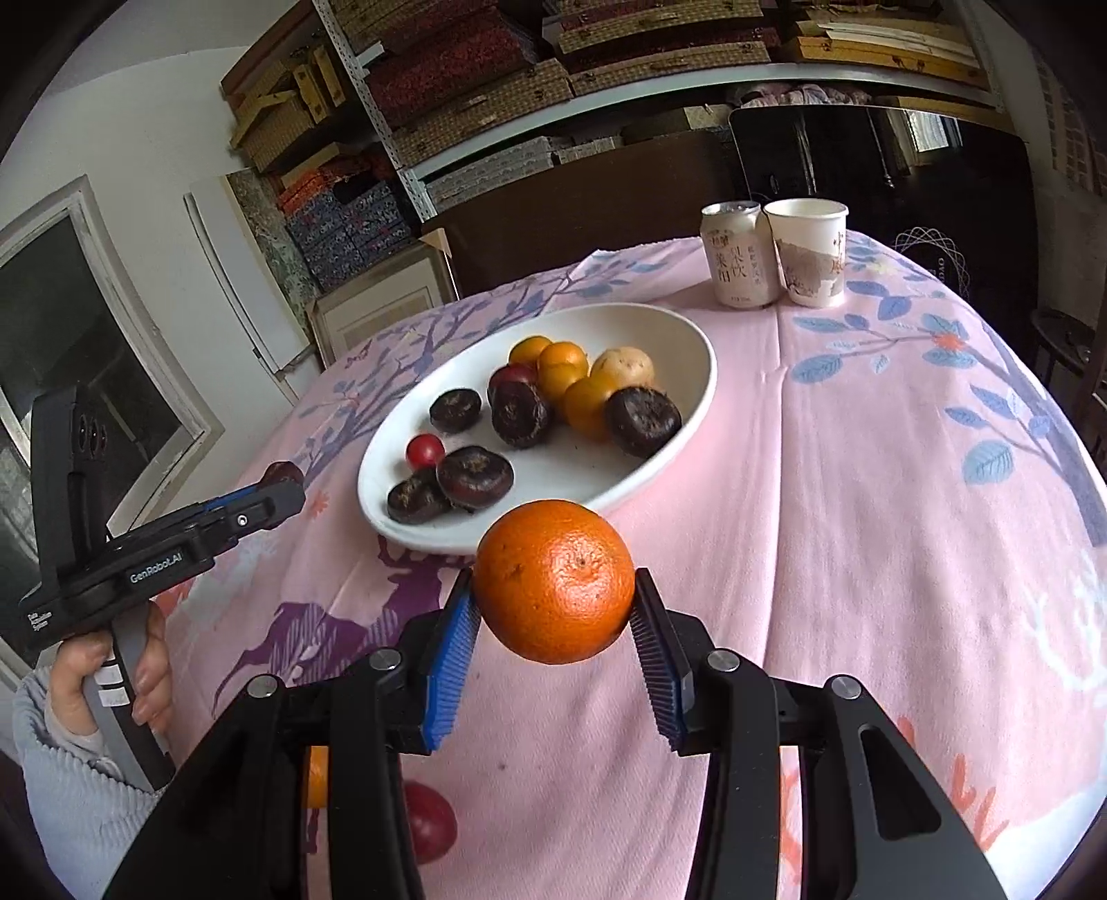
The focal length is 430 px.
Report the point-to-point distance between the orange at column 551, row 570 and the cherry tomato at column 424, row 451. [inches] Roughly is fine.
8 inches
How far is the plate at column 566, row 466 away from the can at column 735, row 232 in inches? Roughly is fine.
9 inches
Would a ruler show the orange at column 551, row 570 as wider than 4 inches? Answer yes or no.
No
